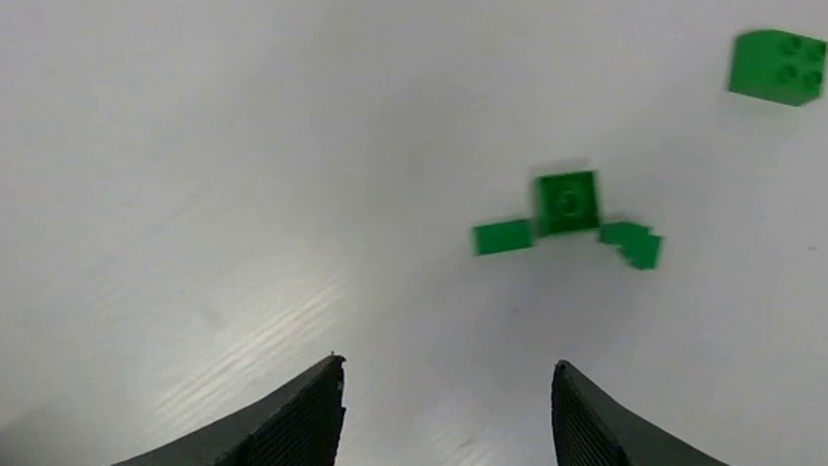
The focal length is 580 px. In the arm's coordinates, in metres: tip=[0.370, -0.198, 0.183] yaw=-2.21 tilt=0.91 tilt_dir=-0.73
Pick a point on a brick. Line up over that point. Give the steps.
Brick: at (778, 65)
Where the gripper would land: (427, 340)
Gap right in the image: about 0.193 m
Gap up in the image: about 0.153 m
Image right, in the arm's axes = (cos(yaw), sin(yaw)) = (cos(-2.21), sin(-2.21)) = (-0.597, -0.803)
Image up, in the arm's axes = (-sin(yaw), cos(yaw)) = (0.803, -0.597)
Move = gap right * image right + gap up * image up = 0.193 * (-0.597, -0.803) + 0.153 * (0.803, -0.597) = (0.008, -0.246) m
New position = tip + move = (0.370, -0.198) + (0.008, -0.246) = (0.378, -0.444) m
Distance to move = sqrt(0.008^2 + (-0.246)^2) = 0.246 m
Lined up before the move (within 0.02 m)? 0.246 >= 0.02, so no
